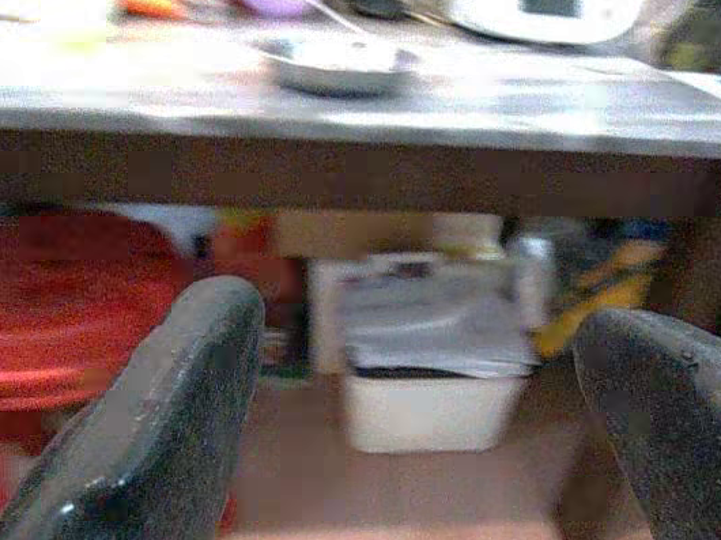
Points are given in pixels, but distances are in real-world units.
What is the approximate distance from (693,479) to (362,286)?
96.4cm

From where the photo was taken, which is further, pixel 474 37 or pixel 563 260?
pixel 563 260

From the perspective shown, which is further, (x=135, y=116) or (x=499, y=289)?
(x=499, y=289)

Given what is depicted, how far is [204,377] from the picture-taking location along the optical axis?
2.83 inches

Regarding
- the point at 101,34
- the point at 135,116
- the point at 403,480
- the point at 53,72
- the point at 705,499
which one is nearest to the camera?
the point at 705,499

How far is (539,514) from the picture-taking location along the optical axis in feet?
3.104

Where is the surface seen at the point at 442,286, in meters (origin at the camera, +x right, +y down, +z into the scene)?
(0.157, 0.031, 1.035)

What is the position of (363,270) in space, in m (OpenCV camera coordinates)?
(0.009, 0.000, 1.043)

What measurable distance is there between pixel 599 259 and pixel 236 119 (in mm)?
770

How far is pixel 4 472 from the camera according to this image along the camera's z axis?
72.5 cm

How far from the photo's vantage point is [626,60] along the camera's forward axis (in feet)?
2.564

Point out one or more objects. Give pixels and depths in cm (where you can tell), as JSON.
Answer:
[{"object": "white box", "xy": [430, 377], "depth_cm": 91.7}, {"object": "red stool", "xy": [49, 323]}]

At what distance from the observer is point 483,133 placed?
0.450 metres

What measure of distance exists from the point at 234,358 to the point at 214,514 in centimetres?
2.2

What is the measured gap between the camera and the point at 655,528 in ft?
0.251

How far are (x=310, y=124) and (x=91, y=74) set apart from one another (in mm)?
225

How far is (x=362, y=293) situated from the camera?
1012mm

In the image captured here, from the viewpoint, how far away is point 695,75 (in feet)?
2.534
